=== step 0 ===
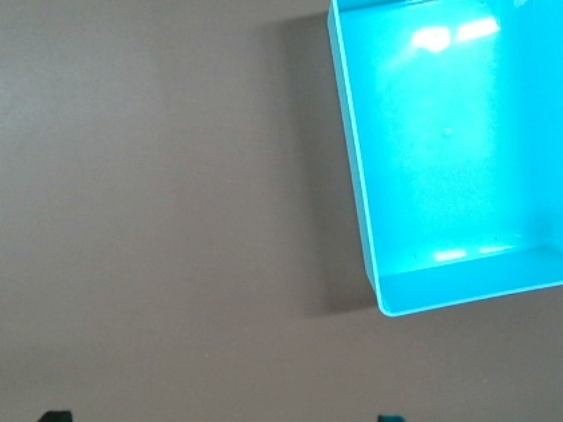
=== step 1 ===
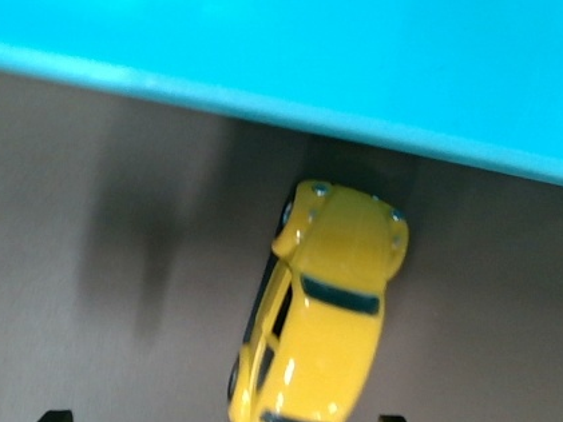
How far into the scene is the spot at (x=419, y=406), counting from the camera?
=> Its depth is about 22.3 centimeters.
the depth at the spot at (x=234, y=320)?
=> Around 20.6 centimeters.
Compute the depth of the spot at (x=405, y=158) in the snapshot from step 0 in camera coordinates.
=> 59.4 centimeters or so.
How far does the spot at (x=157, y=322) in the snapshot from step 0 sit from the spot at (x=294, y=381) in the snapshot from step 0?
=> ~18.3 centimeters
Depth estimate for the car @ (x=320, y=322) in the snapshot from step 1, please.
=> Its depth is about 18.1 centimeters.
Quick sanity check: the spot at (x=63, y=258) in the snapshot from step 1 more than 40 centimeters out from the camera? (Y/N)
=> N
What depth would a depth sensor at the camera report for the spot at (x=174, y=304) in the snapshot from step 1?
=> It's roughly 20.2 centimeters from the lens.
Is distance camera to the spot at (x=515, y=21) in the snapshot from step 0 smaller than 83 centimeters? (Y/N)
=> Y
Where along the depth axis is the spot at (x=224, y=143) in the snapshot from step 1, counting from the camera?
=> Depth: 20.0 centimeters.
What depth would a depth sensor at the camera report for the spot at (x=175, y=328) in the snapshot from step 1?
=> It's roughly 20.3 centimeters from the lens.
